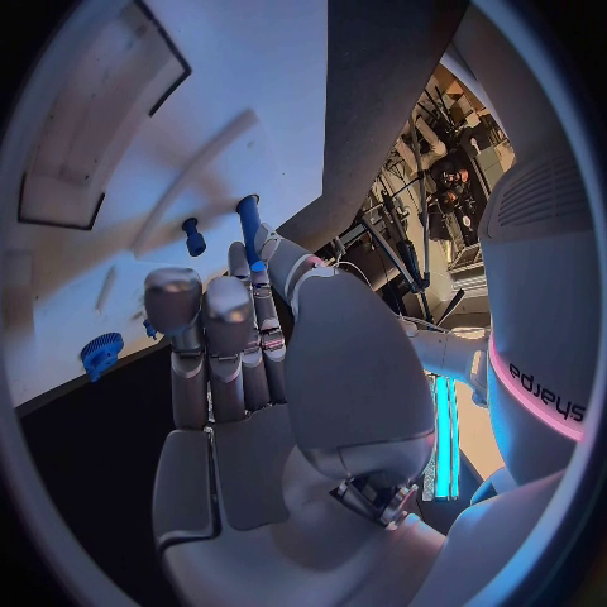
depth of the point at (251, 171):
10.6 cm.
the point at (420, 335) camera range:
38.9 cm.
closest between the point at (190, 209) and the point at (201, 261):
The point at (190, 209).
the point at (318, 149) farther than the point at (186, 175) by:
5.7 cm.
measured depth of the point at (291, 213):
21.5 cm.
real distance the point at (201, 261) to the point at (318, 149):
14.8 cm.
